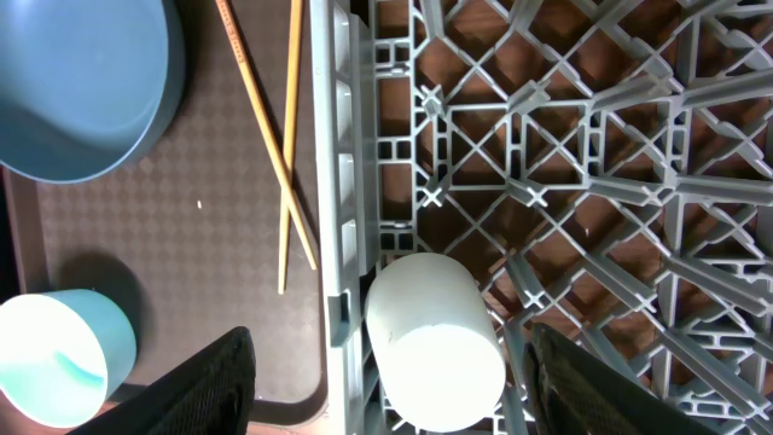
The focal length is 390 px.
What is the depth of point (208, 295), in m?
0.341
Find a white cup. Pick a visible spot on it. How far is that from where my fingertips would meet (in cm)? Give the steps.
Where the fingertips would meet: at (381, 359), depth ≈ 9.5 cm
White cup: at (430, 330), depth ≈ 17.9 cm
Forward = object depth − fingertip depth = 17.9 − 9.5 = 8.4 cm
Right of the fingertips ≈ 2.2 cm
Down from the fingertips ≈ 1.8 cm
Distance = √(forward² + right² + down²) = √(8.4² + 2.2² + 1.8²) = 8.9 cm
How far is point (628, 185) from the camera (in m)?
0.199
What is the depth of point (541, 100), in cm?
19.1
